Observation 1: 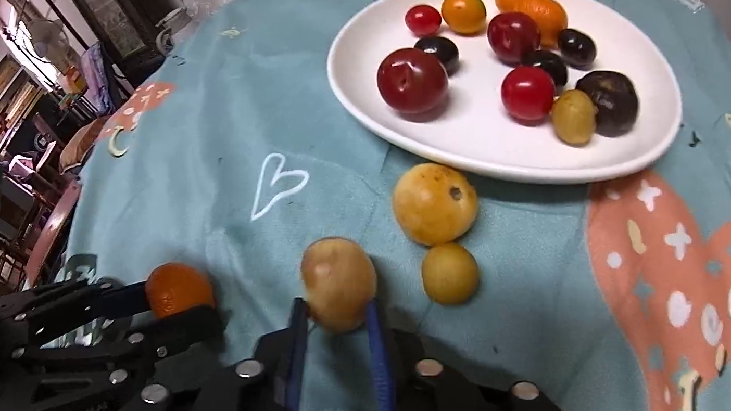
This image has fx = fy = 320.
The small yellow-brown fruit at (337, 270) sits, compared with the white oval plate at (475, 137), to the left in the photo.
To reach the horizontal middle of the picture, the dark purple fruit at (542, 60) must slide left.
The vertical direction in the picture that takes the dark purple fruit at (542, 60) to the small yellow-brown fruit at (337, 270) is down.
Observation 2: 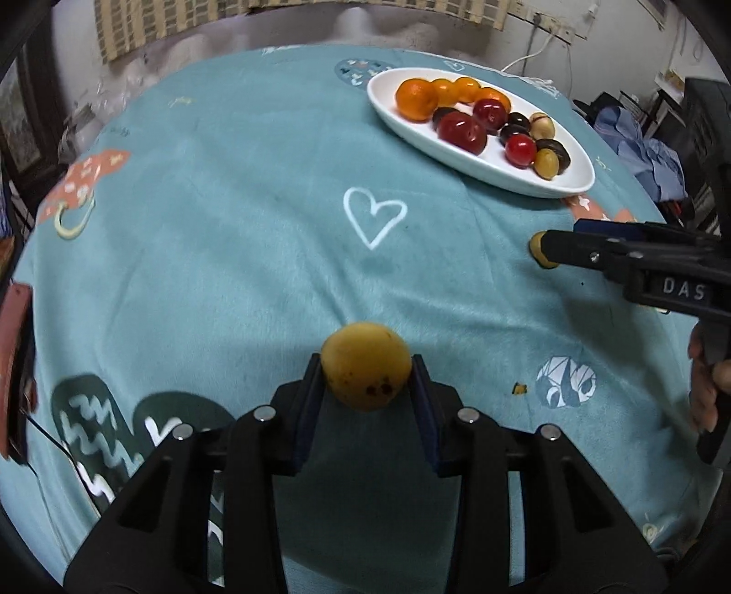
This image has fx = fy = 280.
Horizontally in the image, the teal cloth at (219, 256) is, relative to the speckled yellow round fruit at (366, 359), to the left.
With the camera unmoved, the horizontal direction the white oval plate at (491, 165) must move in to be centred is left.
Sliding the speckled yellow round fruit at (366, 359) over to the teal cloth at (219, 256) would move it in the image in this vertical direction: up.
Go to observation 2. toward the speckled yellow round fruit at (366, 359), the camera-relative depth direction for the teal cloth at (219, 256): closer
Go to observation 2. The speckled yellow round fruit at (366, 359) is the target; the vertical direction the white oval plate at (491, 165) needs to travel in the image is down.
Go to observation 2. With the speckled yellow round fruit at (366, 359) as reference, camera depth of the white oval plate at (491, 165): farther.
